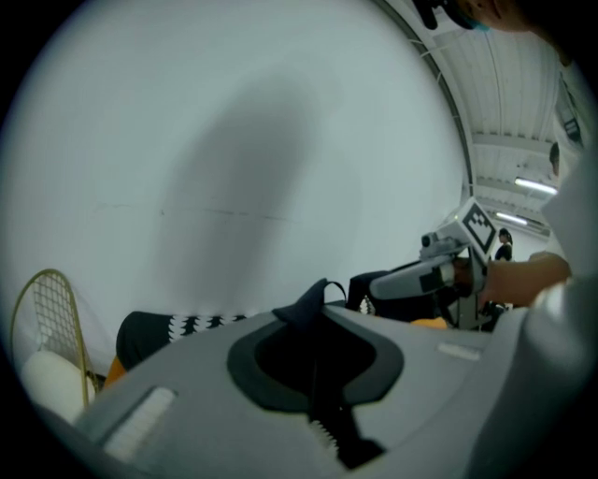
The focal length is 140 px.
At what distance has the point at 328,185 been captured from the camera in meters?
0.440

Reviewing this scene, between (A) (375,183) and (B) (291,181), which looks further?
(A) (375,183)

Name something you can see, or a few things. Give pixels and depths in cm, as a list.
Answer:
- white wall (234,140): 29.0 cm

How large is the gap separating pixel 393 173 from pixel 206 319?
0.957 metres

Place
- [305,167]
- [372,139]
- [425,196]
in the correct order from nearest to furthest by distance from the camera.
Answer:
1. [305,167]
2. [372,139]
3. [425,196]

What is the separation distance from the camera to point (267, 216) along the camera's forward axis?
15.00 inches

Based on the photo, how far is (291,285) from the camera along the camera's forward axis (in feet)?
1.536

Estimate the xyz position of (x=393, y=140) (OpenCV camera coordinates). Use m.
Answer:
(0.445, -0.479, 0.542)

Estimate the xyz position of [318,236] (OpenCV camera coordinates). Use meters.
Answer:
(0.050, -0.006, 0.469)

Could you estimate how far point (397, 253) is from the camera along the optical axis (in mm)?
762

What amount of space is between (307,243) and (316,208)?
0.118m

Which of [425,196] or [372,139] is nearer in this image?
[372,139]

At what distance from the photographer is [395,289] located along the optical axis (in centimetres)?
13.3

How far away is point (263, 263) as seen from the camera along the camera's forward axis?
0.407m

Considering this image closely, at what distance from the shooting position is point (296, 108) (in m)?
0.330

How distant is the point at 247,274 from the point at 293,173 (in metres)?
0.323

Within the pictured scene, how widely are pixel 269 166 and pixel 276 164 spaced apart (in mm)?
20

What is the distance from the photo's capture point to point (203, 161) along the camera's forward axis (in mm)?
271
